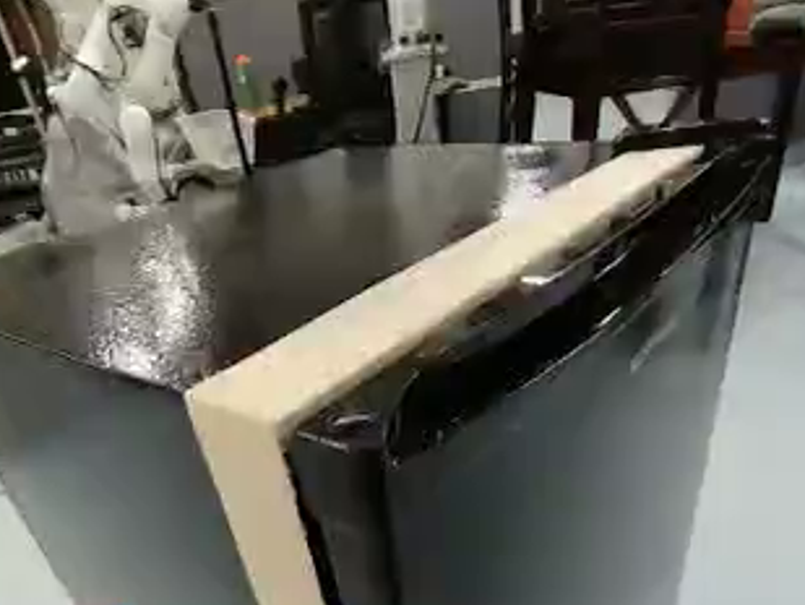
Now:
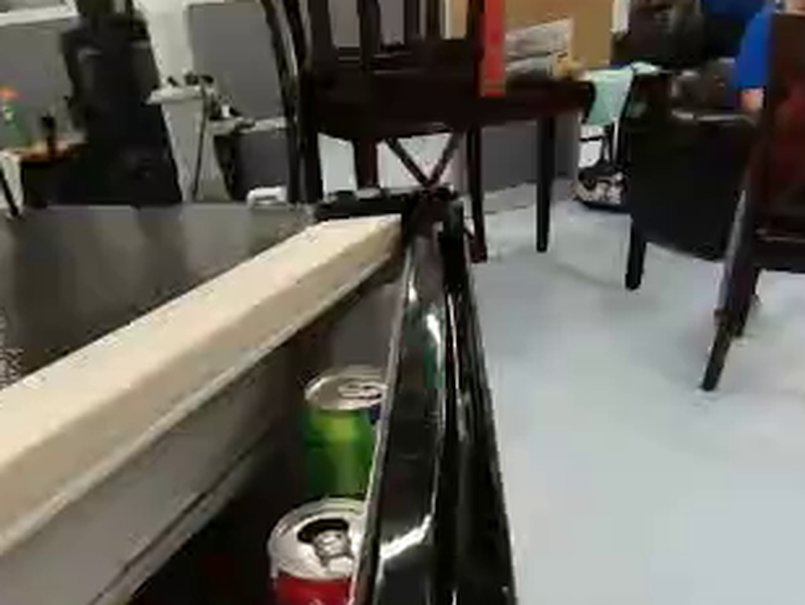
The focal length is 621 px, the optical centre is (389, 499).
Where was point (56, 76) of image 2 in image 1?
[291, 41]
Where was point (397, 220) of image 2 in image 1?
[695, 152]
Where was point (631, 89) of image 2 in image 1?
out of view
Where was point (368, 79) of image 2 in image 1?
[601, 32]
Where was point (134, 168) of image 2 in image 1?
[347, 130]
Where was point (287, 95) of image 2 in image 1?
[507, 53]
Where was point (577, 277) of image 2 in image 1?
[804, 251]
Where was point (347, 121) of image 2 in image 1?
[573, 77]
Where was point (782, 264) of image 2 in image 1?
out of view
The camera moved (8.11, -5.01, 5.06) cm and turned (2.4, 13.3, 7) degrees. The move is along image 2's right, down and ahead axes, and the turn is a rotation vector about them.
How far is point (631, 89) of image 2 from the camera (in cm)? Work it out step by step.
In image 1: out of view, so can't triangulate
Depth ≈ 213.3 cm
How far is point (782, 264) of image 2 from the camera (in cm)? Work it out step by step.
In image 1: out of view, so can't triangulate
Depth ≈ 161.9 cm
